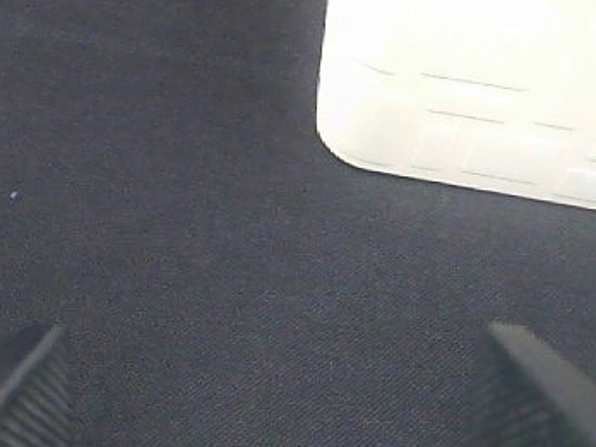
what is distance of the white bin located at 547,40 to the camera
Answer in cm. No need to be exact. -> 35
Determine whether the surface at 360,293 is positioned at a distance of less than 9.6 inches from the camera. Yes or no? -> no
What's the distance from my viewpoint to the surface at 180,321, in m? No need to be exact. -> 0.40
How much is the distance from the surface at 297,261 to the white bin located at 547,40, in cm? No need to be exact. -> 16
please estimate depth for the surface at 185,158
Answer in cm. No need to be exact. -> 45
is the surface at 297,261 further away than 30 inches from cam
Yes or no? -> no
